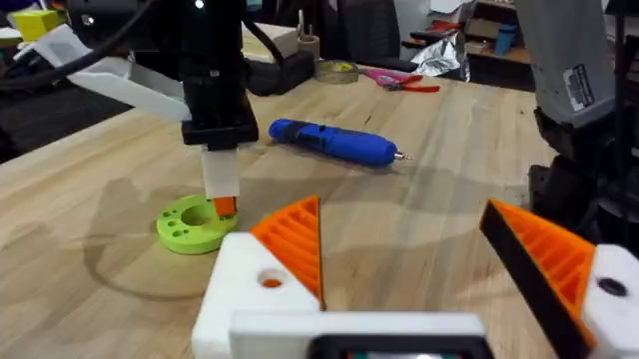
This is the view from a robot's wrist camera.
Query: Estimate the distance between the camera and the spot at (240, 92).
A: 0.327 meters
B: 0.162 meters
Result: A
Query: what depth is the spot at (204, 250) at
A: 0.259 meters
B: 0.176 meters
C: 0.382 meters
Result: C
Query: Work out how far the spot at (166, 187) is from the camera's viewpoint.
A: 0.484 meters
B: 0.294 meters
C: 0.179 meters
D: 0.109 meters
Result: A
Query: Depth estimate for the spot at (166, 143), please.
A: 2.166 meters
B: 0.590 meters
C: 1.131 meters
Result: B
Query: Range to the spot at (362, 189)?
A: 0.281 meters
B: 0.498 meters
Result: B
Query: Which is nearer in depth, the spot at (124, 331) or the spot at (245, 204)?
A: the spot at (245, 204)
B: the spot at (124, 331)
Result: B
